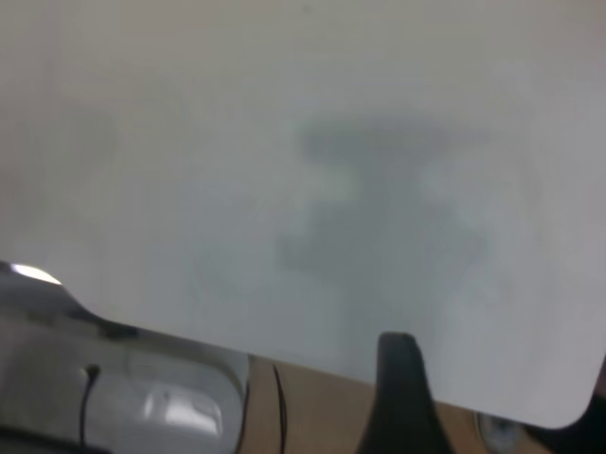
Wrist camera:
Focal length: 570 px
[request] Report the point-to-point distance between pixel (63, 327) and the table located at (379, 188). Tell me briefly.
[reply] The Euclidean distance from pixel (63, 327) to the table located at (379, 188) measures 27 cm.
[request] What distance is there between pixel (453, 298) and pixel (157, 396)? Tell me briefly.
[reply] The distance from pixel (453, 298) to pixel (157, 396) is 25 cm.
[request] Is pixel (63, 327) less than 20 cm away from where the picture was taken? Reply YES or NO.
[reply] NO
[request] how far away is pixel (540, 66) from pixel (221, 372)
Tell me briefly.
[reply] The straight-line distance between pixel (221, 372) and pixel (540, 66) is 34 cm.
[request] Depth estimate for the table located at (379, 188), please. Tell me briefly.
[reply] In camera coordinates, the table located at (379, 188) has a depth of 44 cm.
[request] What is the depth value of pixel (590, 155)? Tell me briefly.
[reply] In camera coordinates, pixel (590, 155) has a depth of 44 cm.
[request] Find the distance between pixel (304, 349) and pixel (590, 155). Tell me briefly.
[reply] From pixel (304, 349) to pixel (590, 155) it is 27 cm.
